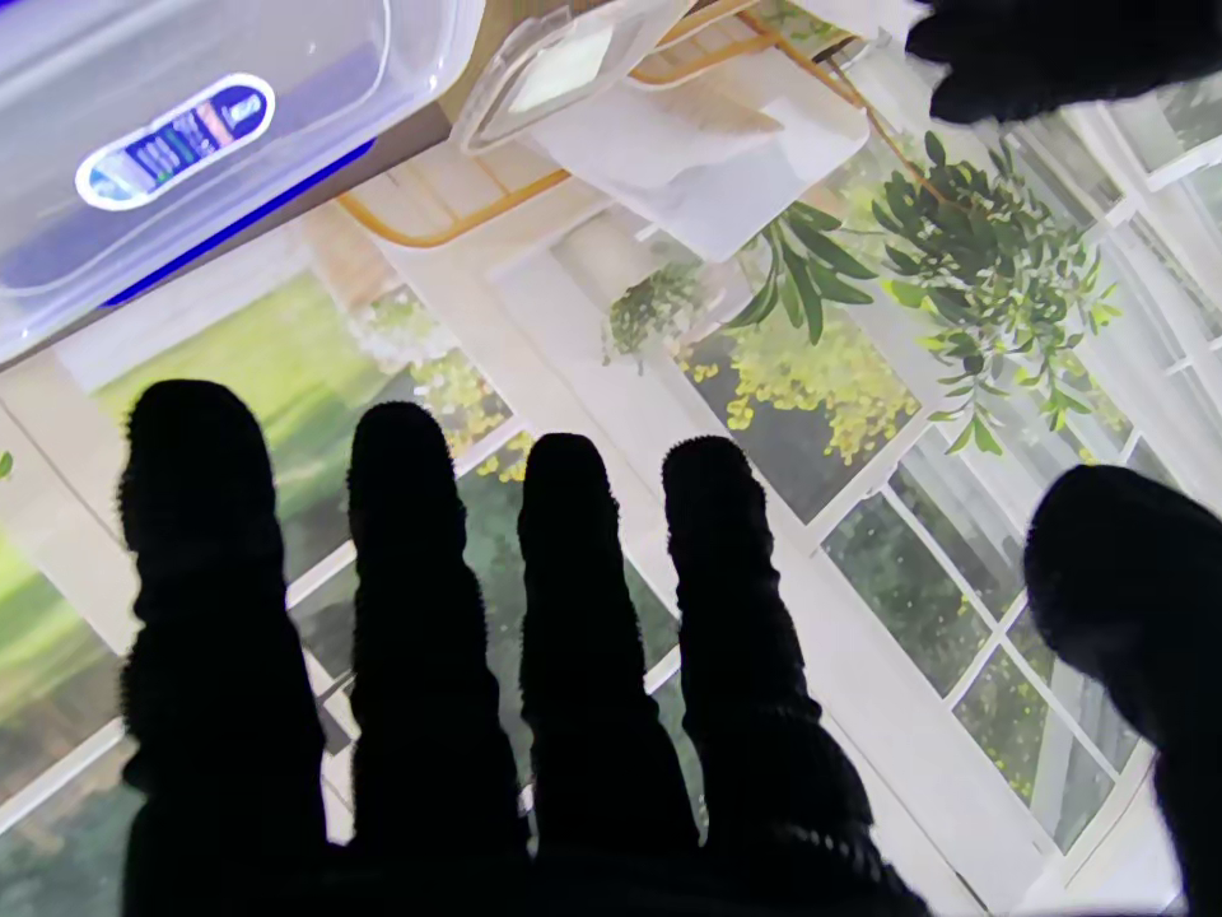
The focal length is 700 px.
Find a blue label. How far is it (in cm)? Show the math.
Location: (135, 167)
Edge pixels: (84, 198), (273, 91)
Size in the image = √((273 - 84)² + (198 - 91)²) = 217 px
True size ≈ 5.7 cm
Depth = focal length · true size / size in the image = 700 · 5.7 / 217 = 18.4 cm
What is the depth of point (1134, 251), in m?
0.808
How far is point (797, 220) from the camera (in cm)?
66.2
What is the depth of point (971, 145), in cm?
77.3
